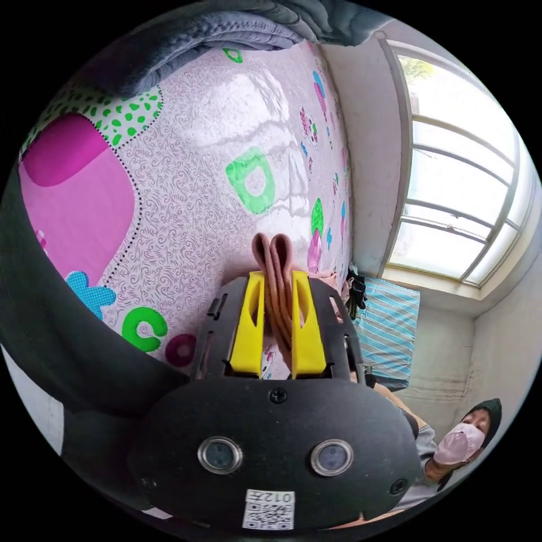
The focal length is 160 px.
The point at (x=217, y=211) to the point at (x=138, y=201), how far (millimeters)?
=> 98 millimeters
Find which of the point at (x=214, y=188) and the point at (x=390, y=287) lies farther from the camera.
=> The point at (x=390, y=287)
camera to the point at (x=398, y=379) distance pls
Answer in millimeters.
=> 1389 millimeters
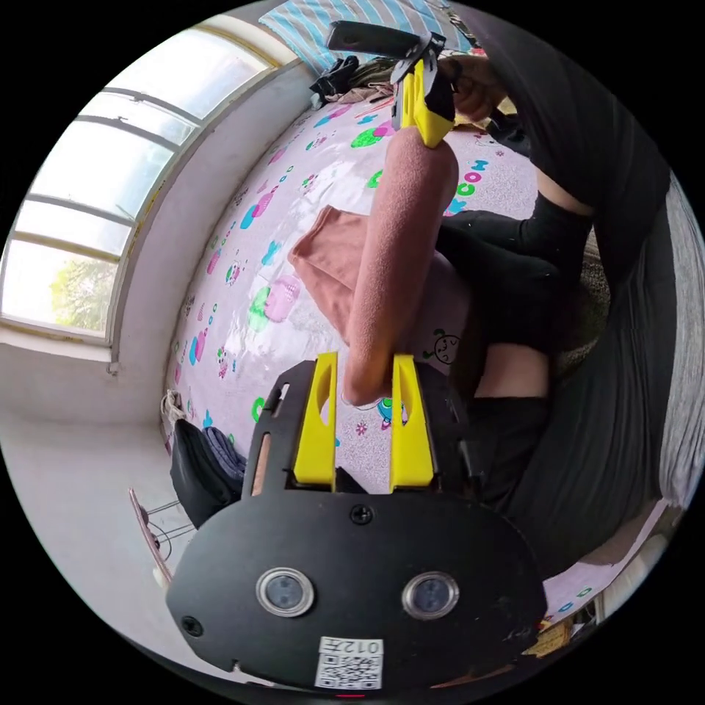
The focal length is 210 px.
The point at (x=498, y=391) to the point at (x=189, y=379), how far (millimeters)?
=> 1507 millimeters
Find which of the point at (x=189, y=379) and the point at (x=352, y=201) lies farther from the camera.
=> The point at (x=189, y=379)
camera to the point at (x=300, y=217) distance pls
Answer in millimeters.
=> 663 millimeters
